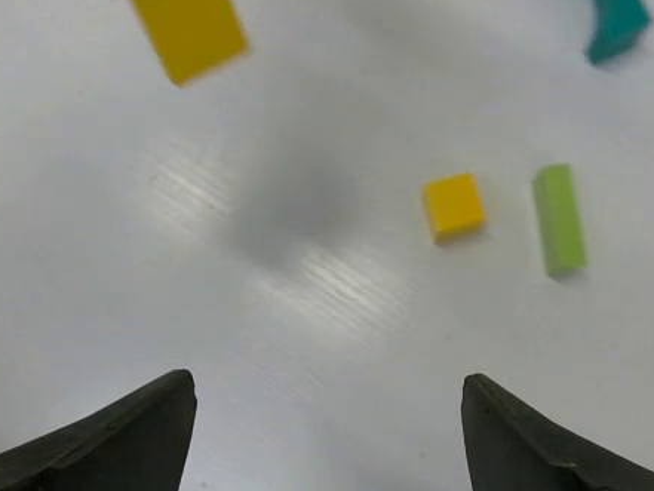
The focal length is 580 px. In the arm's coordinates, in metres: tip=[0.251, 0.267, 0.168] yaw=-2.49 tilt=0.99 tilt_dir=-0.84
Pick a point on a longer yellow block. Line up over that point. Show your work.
Longer yellow block: at (180, 14)
Where the gripper would land: (374, 382)
Offset right in the picture ≈ -0.039 m
Offset up in the picture ≈ 0.099 m
Picture right, in the arm's axes = (cos(yaw), sin(yaw)) = (cos(-2.49), sin(-2.49)) = (-0.795, -0.606)
Picture up, in the arm's axes = (-sin(yaw), cos(yaw)) = (0.606, -0.795)
Move = offset right * picture right + offset up * picture up = -0.039 * (-0.795, -0.606) + 0.099 * (0.606, -0.795) = (0.091, -0.055) m
Target = tip + move = (0.251, 0.267) + (0.091, -0.055) = (0.342, 0.212) m
Length of the move = sqrt(0.091^2 + (-0.055)^2) = 0.106 m
Already lined up (within 0.02 m)? 0.106 >= 0.02, so no
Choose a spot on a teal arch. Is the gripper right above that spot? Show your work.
Teal arch: at (602, 5)
Where the gripper would land: (374, 382)
Offset right in the picture ≈ 0.118 m
Offset up in the picture ≈ 0.191 m
Picture right, in the arm's axes = (cos(yaw), sin(yaw)) = (cos(-2.49), sin(-2.49)) = (-0.795, -0.606)
Picture up, in the arm's axes = (-sin(yaw), cos(yaw)) = (0.606, -0.795)
Move = offset right * picture right + offset up * picture up = 0.118 * (-0.795, -0.606) + 0.191 * (0.606, -0.795) = (0.022, -0.223) m
Target = tip + move = (0.251, 0.267) + (0.022, -0.223) = (0.273, 0.044) m
Length of the move = sqrt(0.022^2 + (-0.223)^2) = 0.224 m
Lined up (within 0.02 m)? 0.224 >= 0.02, so no
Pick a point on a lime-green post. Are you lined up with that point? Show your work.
Lime-green post: at (559, 220)
Where the gripper would land: (374, 382)
Offset right in the picture ≈ 0.090 m
Offset up in the picture ≈ 0.077 m
Picture right, in the arm's axes = (cos(yaw), sin(yaw)) = (cos(-2.49), sin(-2.49)) = (-0.795, -0.606)
Picture up, in the arm's axes = (-sin(yaw), cos(yaw)) = (0.606, -0.795)
Move = offset right * picture right + offset up * picture up = 0.090 * (-0.795, -0.606) + 0.077 * (0.606, -0.795) = (-0.025, -0.116) m
Target = tip + move = (0.251, 0.267) + (-0.025, -0.116) = (0.226, 0.151) m
Length of the move = sqrt((-0.025)^2 + (-0.116)^2) = 0.119 m
Lined up (within 0.02 m)? 0.119 >= 0.02, so no
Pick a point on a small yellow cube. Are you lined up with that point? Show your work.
Small yellow cube: at (454, 205)
Where the gripper would land: (374, 382)
Offset right in the picture ≈ 0.041 m
Offset up in the picture ≈ 0.085 m
Picture right, in the arm's axes = (cos(yaw), sin(yaw)) = (cos(-2.49), sin(-2.49)) = (-0.795, -0.606)
Picture up, in the arm's axes = (-sin(yaw), cos(yaw)) = (0.606, -0.795)
Move = offset right * picture right + offset up * picture up = 0.041 * (-0.795, -0.606) + 0.085 * (0.606, -0.795) = (0.019, -0.092) m
Target = tip + move = (0.251, 0.267) + (0.019, -0.092) = (0.270, 0.175) m
Length of the move = sqrt(0.019^2 + (-0.092)^2) = 0.094 m
Lined up (within 0.02 m)? 0.094 >= 0.02, so no
